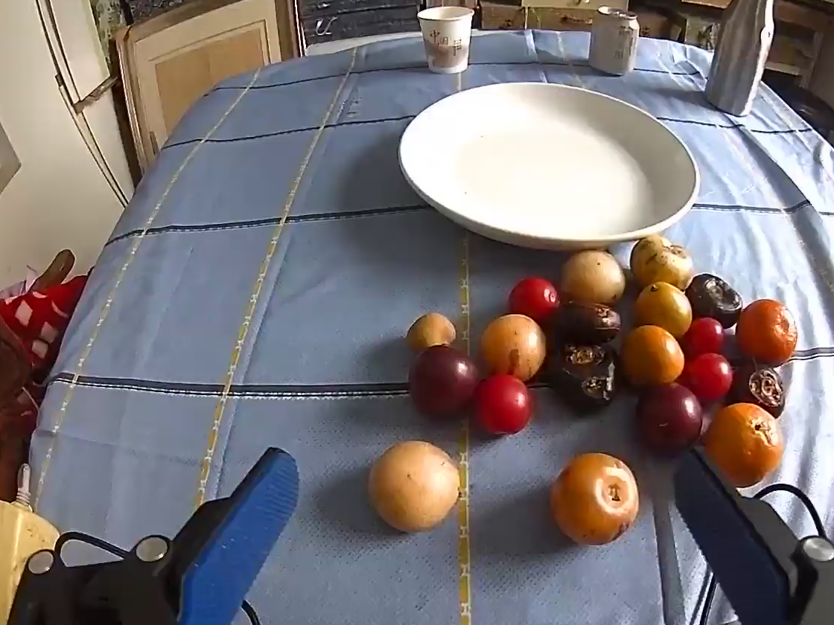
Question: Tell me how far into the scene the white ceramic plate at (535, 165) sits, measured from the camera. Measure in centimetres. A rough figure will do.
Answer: ~39 centimetres

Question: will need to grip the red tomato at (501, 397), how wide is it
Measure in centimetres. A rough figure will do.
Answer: ~3 centimetres

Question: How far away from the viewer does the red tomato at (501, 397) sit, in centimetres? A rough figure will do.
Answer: ~24 centimetres

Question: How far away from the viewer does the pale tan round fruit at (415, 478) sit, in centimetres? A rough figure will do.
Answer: ~20 centimetres

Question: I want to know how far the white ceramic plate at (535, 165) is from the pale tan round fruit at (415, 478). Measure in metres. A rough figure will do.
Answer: ~0.29 metres

